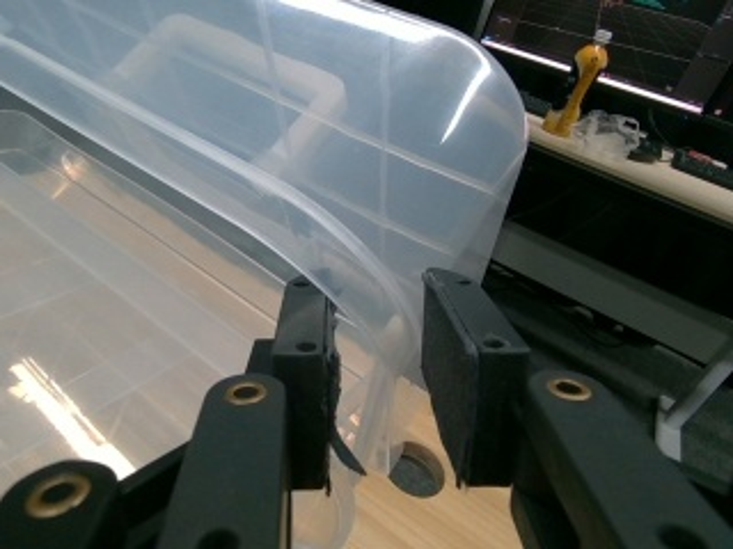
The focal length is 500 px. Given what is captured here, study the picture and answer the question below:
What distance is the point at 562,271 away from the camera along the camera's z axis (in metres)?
1.598

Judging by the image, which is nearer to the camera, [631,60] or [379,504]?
[379,504]

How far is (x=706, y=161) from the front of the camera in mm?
1262

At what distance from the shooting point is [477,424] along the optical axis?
0.257 feet

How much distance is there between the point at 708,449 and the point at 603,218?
0.763 metres

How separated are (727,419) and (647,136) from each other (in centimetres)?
101.9

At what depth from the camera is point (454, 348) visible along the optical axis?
0.085m

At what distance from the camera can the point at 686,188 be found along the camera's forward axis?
1.040m

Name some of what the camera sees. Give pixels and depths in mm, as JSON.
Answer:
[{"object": "yellow bottle", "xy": [589, 78], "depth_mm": 1077}]

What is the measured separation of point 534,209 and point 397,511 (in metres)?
1.559

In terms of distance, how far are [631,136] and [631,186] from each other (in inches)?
9.12

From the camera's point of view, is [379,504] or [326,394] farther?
[379,504]

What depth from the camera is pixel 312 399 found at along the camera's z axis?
7.7 centimetres

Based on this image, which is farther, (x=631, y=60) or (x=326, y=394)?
(x=631, y=60)

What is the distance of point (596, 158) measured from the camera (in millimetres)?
1059

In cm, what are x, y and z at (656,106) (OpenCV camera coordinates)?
(73.7, -42.9, 130.4)

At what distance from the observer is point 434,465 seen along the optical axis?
0.392 metres

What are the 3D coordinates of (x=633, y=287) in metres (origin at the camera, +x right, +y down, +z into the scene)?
(0.785, 0.037, 1.509)
